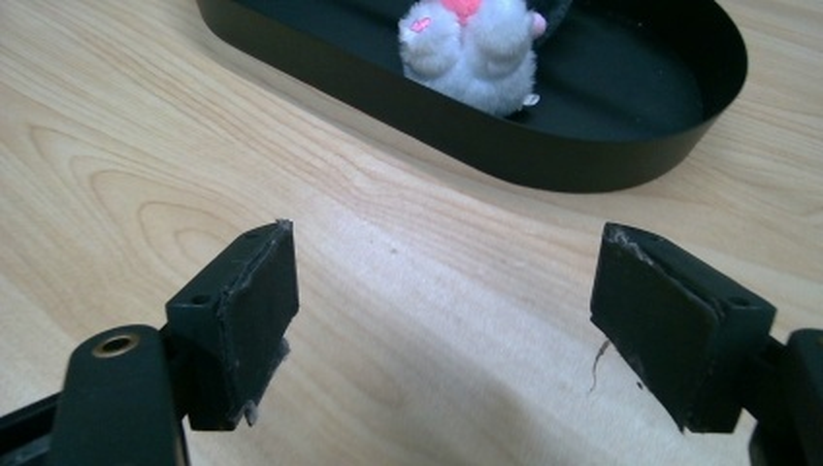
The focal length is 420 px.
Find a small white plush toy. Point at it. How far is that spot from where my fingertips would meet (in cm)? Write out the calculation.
Where the fingertips would meet: at (444, 257), depth ~ 11.2 cm
Small white plush toy: at (466, 55), depth ~ 17.2 cm
Ahead = object depth - fingertip depth = 17.2 - 11.2 = 6.0 cm
Right of the fingertips ~ 1.4 cm
Down from the fingertips ~ -7.9 cm
Distance = sqrt(ahead**2 + right**2 + down**2) = sqrt(6.0**2 + 1.4**2 + (-7.9)**2) = 10.0 cm
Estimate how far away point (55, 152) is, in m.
0.178
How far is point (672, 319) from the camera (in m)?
0.073
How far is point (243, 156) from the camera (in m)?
0.180
